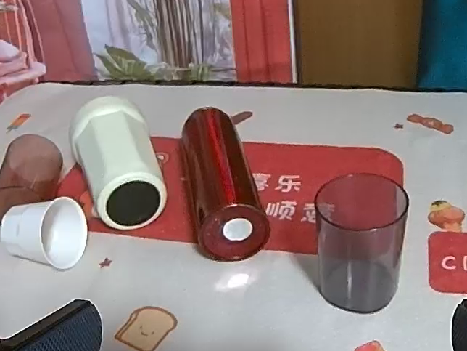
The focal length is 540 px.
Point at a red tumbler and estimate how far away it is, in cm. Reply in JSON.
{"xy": [230, 219], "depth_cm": 45.7}
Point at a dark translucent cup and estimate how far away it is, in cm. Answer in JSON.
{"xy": [360, 210], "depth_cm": 41.1}
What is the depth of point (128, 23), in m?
0.948
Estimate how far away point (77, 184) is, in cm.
59.2
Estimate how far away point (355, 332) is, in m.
0.403
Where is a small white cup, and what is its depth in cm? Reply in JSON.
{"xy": [49, 232], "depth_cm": 45.5}
